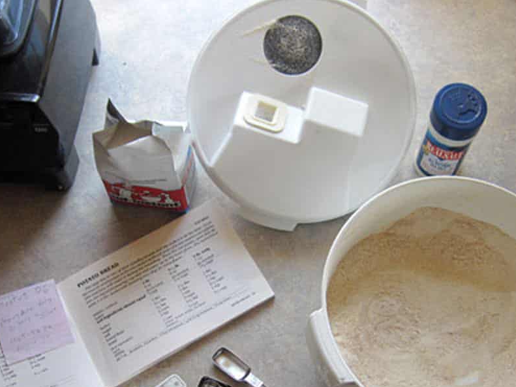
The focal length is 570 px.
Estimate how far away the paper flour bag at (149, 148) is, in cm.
79.4
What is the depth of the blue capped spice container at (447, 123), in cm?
79.8
